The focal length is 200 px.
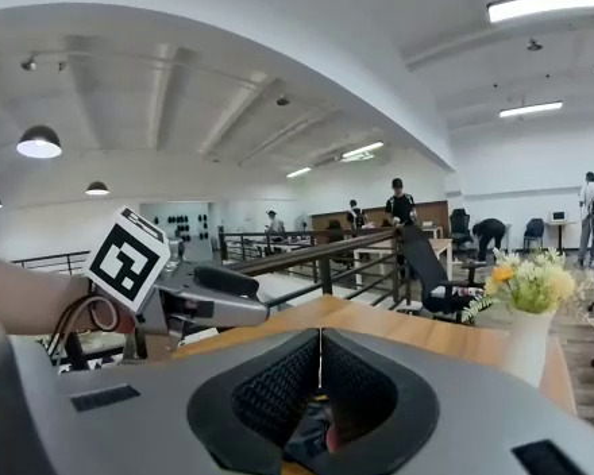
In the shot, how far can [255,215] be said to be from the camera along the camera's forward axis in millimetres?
6502

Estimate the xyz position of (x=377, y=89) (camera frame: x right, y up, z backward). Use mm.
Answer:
(746, 1449, -1603)

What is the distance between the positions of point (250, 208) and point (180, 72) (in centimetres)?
431.0

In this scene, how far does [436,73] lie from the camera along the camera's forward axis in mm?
2292

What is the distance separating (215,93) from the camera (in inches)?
127.63

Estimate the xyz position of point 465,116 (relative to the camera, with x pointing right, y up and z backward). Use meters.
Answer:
(3.868, 2.845, -3.335)

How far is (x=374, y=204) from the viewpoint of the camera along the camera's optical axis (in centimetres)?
585.8

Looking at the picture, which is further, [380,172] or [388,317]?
[380,172]

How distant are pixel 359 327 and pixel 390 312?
17.7 cm

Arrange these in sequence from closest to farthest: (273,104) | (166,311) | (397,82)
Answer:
1. (166,311)
2. (397,82)
3. (273,104)

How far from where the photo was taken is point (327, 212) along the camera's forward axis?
691.6 cm

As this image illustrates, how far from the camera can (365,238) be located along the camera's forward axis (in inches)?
60.53

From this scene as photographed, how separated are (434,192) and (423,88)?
9.280 feet

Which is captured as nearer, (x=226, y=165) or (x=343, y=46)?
(x=343, y=46)

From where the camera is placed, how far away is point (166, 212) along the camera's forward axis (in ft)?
19.957

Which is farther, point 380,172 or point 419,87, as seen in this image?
point 380,172

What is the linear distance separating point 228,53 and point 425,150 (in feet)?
9.876

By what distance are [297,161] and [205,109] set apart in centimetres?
324.7

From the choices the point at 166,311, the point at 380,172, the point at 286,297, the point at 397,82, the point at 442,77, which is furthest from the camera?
the point at 380,172

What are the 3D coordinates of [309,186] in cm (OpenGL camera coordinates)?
(44.2, 183.1, -723.0)

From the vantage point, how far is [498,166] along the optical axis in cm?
320.9

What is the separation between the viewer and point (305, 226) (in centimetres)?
677.3

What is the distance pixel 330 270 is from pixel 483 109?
5.159m
